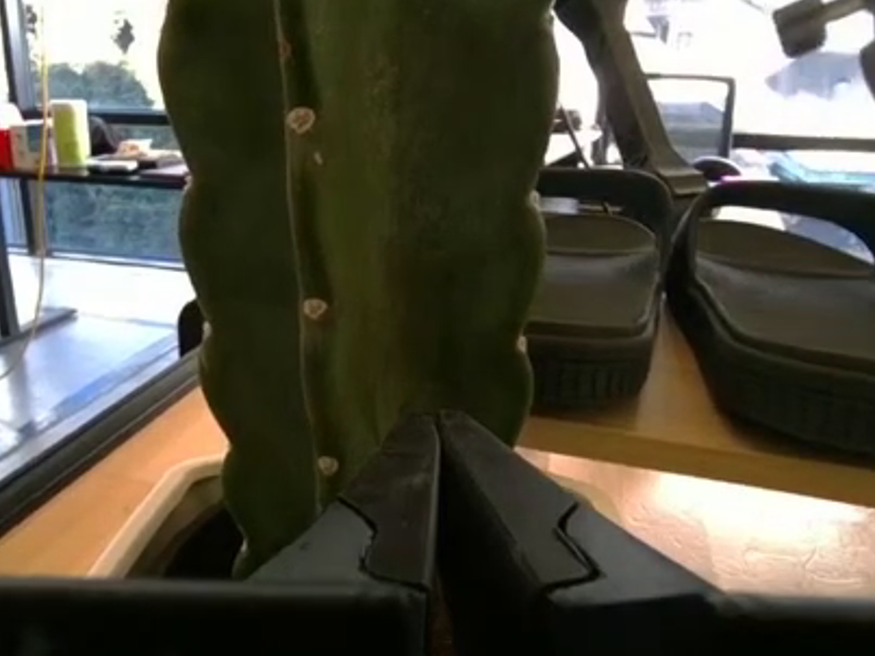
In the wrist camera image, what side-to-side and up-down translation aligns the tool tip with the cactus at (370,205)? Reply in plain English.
It needs 0.3 inches to the left and 1.4 inches up.

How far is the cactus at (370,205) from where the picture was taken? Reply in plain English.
The camera is 4.3 inches from the cactus at (370,205).

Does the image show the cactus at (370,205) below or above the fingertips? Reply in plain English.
In the image, the cactus at (370,205) is above the fingertips.

